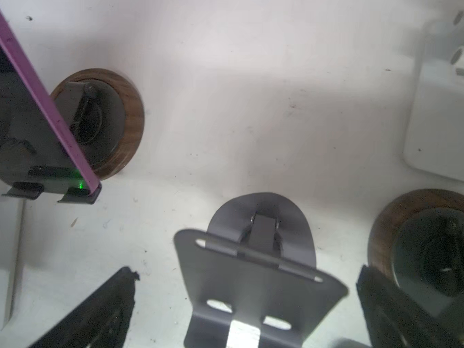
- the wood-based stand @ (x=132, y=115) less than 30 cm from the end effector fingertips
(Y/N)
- Y
